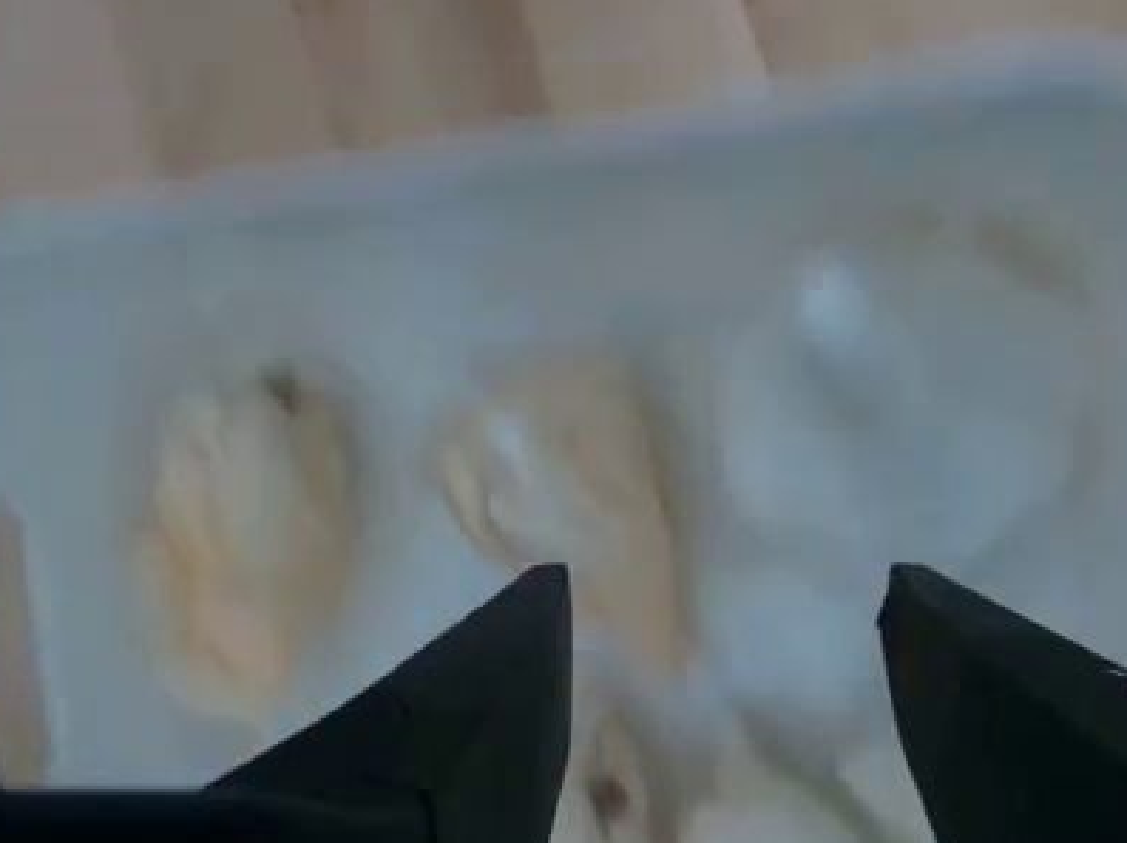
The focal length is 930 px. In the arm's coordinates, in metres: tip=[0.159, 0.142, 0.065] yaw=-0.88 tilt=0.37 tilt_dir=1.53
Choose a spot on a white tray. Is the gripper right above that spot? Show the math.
White tray: at (662, 208)
Where the gripper would land: (810, 497)
Offset right in the picture ~ -0.031 m
Offset up in the picture ~ 0.057 m
Picture right, in the arm's axes = (cos(yaw), sin(yaw)) = (cos(-0.88), sin(-0.88)) = (0.637, -0.771)
Picture up, in the arm's axes = (-sin(yaw), cos(yaw)) = (0.771, 0.637)
Move = offset right * picture right + offset up * picture up = -0.031 * (0.637, -0.771) + 0.057 * (0.771, 0.637) = (0.024, 0.060) m
Target = tip + move = (0.159, 0.142) + (0.024, 0.060) = (0.183, 0.202) m
Distance to move = sqrt(0.024**2 + 0.060**2) = 0.065 m
Lined up (within 0.02 m)? 0.065 >= 0.02, so no
